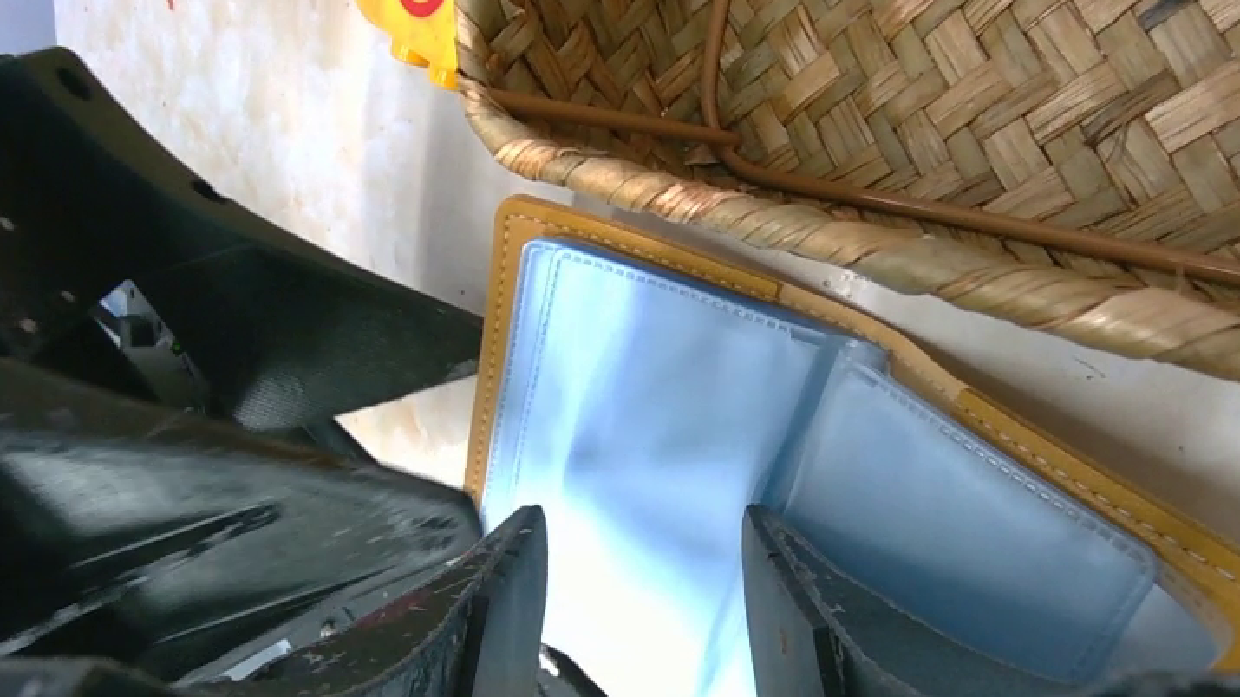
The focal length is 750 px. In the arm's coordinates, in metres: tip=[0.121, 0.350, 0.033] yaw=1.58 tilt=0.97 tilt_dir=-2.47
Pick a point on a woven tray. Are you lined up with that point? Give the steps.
Woven tray: pixel (1178, 122)
Going straight down, the gripper lands at: (690, 507)
Gap right in the picture ≈ 0.080 m
Gap up in the picture ≈ 0.067 m
Picture right, in the arm's axes = (cos(yaw), sin(yaw)) = (cos(1.58), sin(1.58)) = (-0.009, 1.000)
Picture up, in the arm's axes = (-sin(yaw), cos(yaw)) = (-1.000, -0.009)
Move = gap right × picture right + gap up × picture up = 0.080 × (-0.009, 1.000) + 0.067 × (-1.000, -0.009) = (-0.068, 0.079) m
Target = tip + move = (0.121, 0.350) + (-0.068, 0.079) = (0.053, 0.429) m
Distance to move = √((-0.068)² + 0.079²) = 0.104 m
Lined up (within 0.02 m)? 0.104 ≥ 0.02, so no
